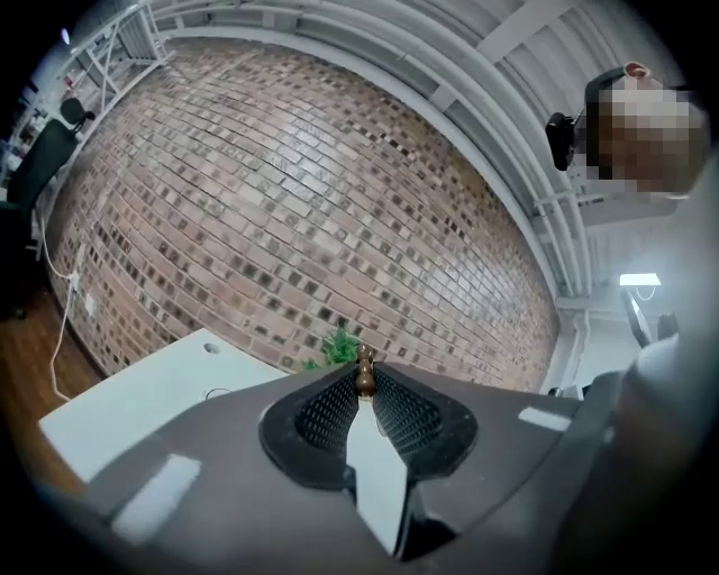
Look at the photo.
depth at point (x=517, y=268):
111.8 centimeters
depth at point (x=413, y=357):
78.4 centimeters
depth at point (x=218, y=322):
51.9 centimeters
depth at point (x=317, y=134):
61.5 centimeters
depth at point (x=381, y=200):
71.7 centimeters
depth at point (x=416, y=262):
77.8 centimeters
